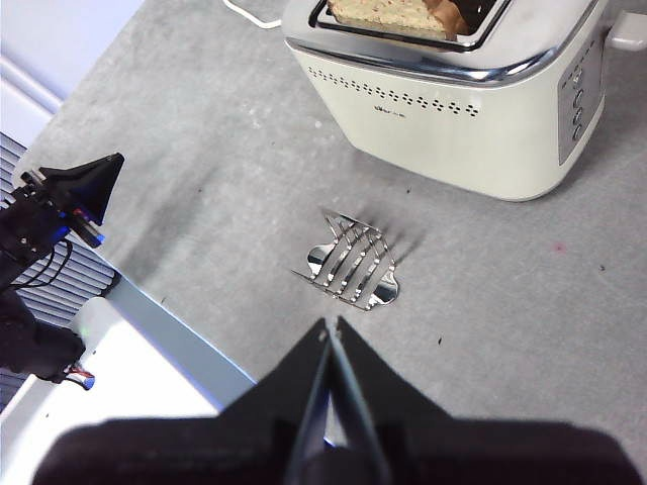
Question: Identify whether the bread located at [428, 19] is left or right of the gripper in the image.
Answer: Right

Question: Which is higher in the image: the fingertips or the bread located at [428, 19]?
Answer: The bread located at [428, 19]

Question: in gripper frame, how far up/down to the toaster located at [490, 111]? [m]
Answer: 0.041m up

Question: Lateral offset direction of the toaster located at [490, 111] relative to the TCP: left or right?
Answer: Right

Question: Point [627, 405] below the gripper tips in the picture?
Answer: Yes

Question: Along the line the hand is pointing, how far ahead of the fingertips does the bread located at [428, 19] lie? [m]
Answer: 0.242m

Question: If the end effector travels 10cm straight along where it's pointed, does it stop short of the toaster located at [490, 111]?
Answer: Yes

